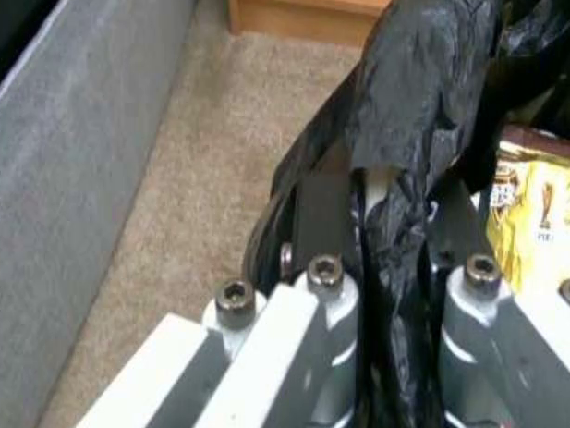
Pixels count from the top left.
Judging by depth only, is the point at column 53, row 165 nearer to the viewer than the point at column 126, row 335? (Y/N) -> Y
depth of the point at column 85, row 76 -> around 0.421m
Give me the range from the camera to the point at column 64, row 272. -> around 0.431m
Give me the range from the camera to the point at column 21, row 9. -> around 0.399m
Q: distance between the point at column 64, row 272 and the point at column 172, row 18? -> around 0.311m
The point at column 56, row 387 and the point at column 172, row 18: how much farther off is the second one? -> around 0.173m
Find the distance between the point at column 126, row 335 and the point at column 56, row 387. -> around 0.066m
